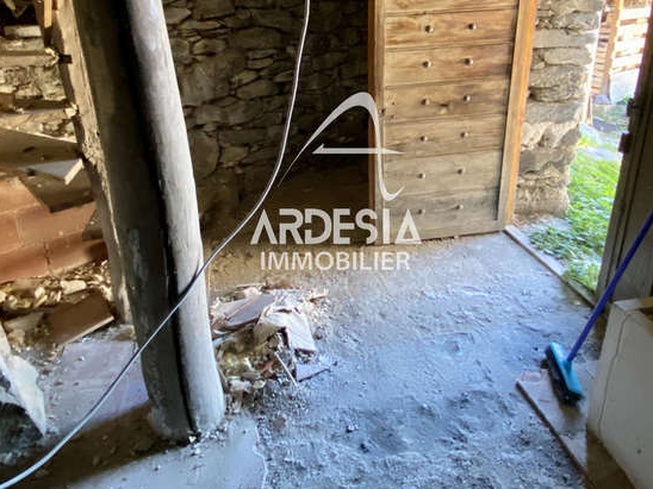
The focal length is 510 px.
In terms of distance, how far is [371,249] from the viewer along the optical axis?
10.3ft

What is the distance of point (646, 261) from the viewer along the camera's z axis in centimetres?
214

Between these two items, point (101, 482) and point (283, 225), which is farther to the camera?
point (283, 225)

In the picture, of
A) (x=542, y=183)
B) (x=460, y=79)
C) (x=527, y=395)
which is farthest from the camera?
(x=542, y=183)

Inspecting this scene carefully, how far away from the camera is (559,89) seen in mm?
2949

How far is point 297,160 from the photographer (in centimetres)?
366

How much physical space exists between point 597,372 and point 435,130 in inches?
59.2

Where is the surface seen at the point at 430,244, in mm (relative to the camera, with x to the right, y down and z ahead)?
(641, -20, 3125)

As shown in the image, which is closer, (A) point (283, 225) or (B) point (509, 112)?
(B) point (509, 112)

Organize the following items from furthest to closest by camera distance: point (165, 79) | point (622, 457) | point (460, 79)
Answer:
1. point (460, 79)
2. point (622, 457)
3. point (165, 79)

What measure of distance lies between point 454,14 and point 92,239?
2.28m

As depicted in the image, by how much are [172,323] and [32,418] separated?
0.66 metres

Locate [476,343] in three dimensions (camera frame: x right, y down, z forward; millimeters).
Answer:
(687, 434, 2394)

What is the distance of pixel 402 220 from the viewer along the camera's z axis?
307 centimetres

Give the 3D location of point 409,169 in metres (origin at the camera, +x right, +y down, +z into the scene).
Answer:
(0.48, -0.44, 2.87)

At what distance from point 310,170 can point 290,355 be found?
6.53ft

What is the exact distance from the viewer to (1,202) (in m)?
2.46

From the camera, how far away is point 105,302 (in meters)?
2.61

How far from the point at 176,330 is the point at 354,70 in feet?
9.18

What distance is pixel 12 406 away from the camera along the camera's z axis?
1853 mm

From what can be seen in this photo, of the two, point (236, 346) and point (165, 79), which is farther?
point (236, 346)

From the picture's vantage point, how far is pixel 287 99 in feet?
12.1

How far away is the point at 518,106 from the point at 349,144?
1.67 metres
